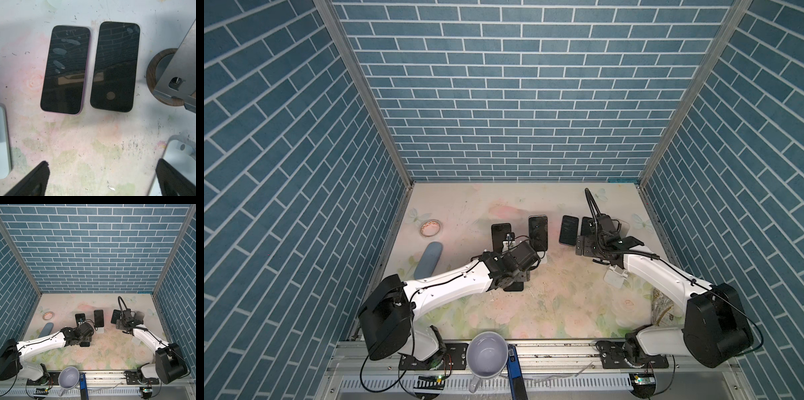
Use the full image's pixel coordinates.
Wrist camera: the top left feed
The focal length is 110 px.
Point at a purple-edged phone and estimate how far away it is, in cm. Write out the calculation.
Location: (64, 71)
Endpoints: (60, 113), (72, 26)
Size in the image = √((72 - 60)² + (113 - 26)²) = 88 px
Actual size ≈ 14.8 cm
Distance = focal length · actual size / size in the image = 110 · 14.8 / 88 = 18.5 cm
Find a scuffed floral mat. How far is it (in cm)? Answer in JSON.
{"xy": [94, 143], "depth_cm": 18.2}
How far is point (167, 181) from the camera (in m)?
0.077
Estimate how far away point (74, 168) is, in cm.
17.9
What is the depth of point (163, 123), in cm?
18.2
